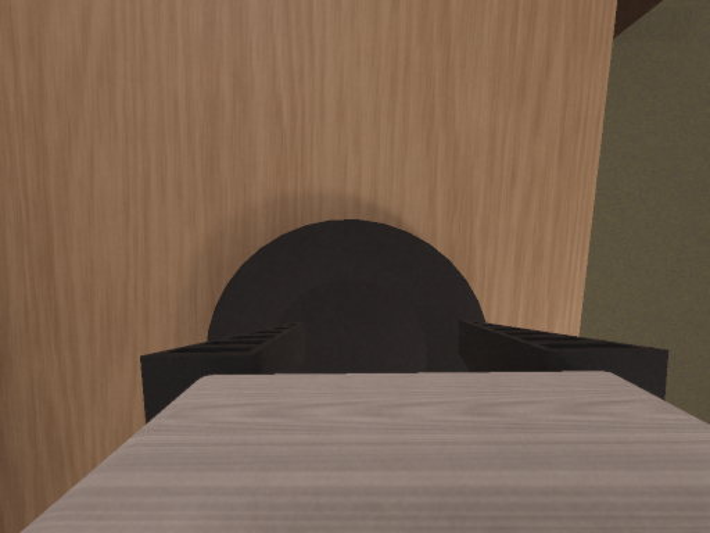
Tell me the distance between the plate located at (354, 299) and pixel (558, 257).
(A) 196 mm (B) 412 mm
(A) 196 mm
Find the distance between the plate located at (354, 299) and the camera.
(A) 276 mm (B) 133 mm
(A) 276 mm
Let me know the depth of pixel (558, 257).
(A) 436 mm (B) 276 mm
(B) 276 mm
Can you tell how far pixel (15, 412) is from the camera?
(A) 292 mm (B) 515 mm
(A) 292 mm
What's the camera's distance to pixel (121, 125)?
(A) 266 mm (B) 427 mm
(A) 266 mm
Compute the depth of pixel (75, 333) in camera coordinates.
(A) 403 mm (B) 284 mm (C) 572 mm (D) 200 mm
(B) 284 mm
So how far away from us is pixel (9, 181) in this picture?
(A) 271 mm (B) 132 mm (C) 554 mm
(A) 271 mm
